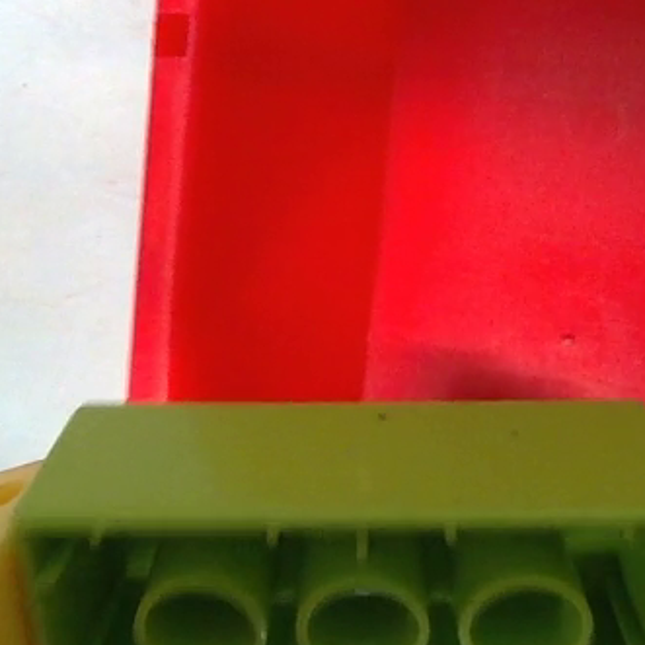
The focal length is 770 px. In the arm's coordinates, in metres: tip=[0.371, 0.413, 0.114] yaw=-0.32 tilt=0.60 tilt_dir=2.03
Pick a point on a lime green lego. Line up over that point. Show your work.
Lime green lego: at (474, 546)
Spot straight below the gripper: (362, 499)
Error right in the picture ~ 0.018 m
Error up in the picture ~ 0.004 m
Picture right, in the arm's axes = (cos(yaw), sin(yaw)) = (cos(-0.32), sin(-0.32)) = (0.949, -0.315)
Picture up, in the arm's axes = (-sin(yaw), cos(yaw)) = (0.315, 0.949)
Move = error right * picture right + error up * picture up = 0.018 * (0.949, -0.315) + 0.004 * (0.315, 0.949) = (0.018, -0.002) m
Target = tip + move = (0.371, 0.413) + (0.018, -0.002) = (0.389, 0.411) m
Distance to move = sqrt(0.018**2 + (-0.002)**2) = 0.018 m
Lined up to begin with (within 0.02 m)? 0.018 < 0.02, so yes
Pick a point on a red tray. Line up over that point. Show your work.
Red tray: at (569, 84)
Spot straight below the gripper: (362, 499)
Error right in the picture ~ 0.007 m
Error up in the picture ~ 0.061 m
Picture right, in the arm's axes = (cos(yaw), sin(yaw)) = (cos(-0.32), sin(-0.32)) = (0.949, -0.315)
Picture up, in the arm's axes = (-sin(yaw), cos(yaw)) = (0.315, 0.949)
Move = error right * picture right + error up * picture up = 0.007 * (0.949, -0.315) + 0.061 * (0.315, 0.949) = (0.026, 0.056) m
Target = tip + move = (0.371, 0.413) + (0.026, 0.056) = (0.397, 0.469) m
Distance to move = sqrt(0.026**2 + 0.056**2) = 0.062 m
Lined up to begin with (within 0.02 m)? 0.062 >= 0.02, so no
